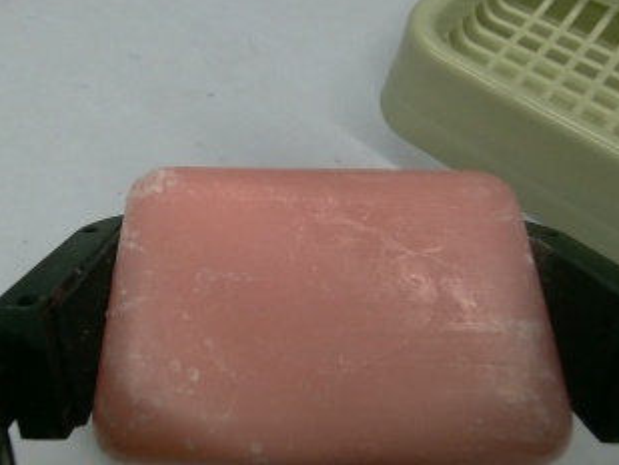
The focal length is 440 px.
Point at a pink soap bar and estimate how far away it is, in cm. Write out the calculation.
Position in the image: (329, 333)
Edges: (108, 314), (548, 319)
Apparent span = sqrt((548 - 108)^2 + (319 - 314)^2) = 440 px
Physical span: about 7.1 cm
Depth = focal length * physical span / apparent span = 440 * 7.1 / 440 = 7.1 cm
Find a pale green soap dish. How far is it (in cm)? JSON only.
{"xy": [571, 75], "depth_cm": 13.8}
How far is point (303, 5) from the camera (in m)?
0.182
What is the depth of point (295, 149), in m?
0.146
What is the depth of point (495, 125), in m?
0.121
